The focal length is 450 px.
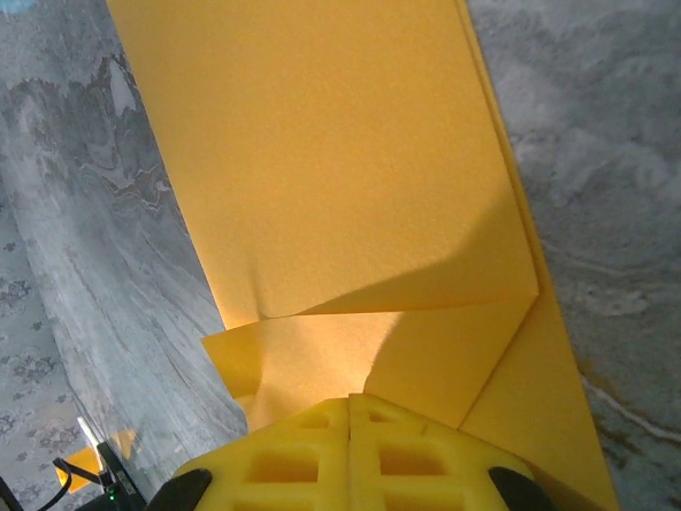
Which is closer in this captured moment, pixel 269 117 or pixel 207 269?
pixel 269 117

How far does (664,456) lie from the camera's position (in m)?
0.050

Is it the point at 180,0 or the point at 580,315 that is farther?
the point at 180,0

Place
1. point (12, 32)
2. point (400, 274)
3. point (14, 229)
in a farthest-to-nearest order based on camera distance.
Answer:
point (14, 229) > point (12, 32) > point (400, 274)

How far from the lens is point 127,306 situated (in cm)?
23.1

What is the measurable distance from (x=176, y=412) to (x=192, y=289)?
9.6cm

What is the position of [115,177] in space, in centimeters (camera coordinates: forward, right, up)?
(18.2, -9.2, 3.2)

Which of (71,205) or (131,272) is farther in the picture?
(71,205)

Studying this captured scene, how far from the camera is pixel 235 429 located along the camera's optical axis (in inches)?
6.27

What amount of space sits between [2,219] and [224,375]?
2.045ft

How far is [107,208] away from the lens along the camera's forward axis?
0.674ft

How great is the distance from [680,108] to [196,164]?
106 millimetres

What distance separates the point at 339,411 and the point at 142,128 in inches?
4.45

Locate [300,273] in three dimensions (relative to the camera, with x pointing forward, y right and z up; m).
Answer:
(0.096, -0.008, -0.004)

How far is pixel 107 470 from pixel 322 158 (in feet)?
1.680

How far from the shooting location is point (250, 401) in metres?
0.133

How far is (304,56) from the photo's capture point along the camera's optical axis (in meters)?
0.076

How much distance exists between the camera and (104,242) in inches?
9.06

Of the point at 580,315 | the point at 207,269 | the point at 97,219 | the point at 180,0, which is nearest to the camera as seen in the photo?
the point at 580,315

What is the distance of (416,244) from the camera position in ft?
0.226

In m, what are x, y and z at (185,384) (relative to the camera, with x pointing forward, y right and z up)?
(0.190, -0.065, -0.055)

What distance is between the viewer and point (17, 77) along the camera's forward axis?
28.4 cm

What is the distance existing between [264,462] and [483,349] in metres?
0.038
